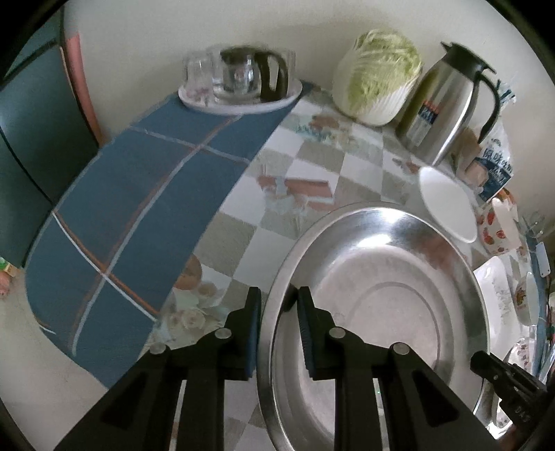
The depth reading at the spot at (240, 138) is 29 centimeters.
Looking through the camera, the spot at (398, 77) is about 23 centimeters away.
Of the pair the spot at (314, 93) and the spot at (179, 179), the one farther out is the spot at (314, 93).
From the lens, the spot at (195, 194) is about 24 centimeters away.
